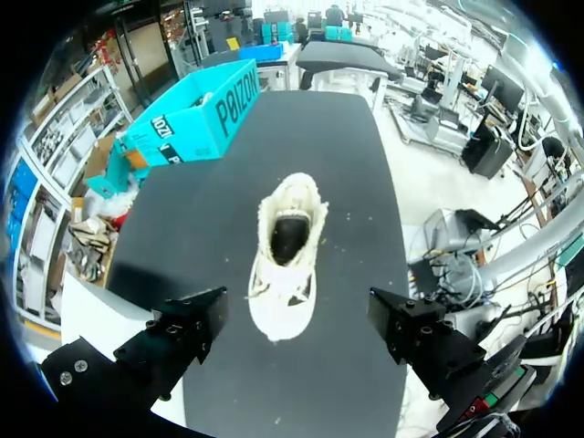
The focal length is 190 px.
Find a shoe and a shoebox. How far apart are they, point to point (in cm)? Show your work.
Shoe: at (293, 213), depth ≈ 27.3 cm
Shoebox: at (193, 122), depth ≈ 33.3 cm
Offset in the image plane ≈ 30.1 cm
Depth offset = 33.3 - 27.3 = 6.0 cm
Distance = sqrt(offset in the image plane^2 + depth offset^2) = sqrt(30.1^2 + 6.0^2) = 30.7 cm
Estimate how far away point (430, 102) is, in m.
1.524
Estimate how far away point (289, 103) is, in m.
0.575
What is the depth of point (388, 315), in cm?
7.7
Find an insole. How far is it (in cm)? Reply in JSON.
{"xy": [290, 233], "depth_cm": 26.3}
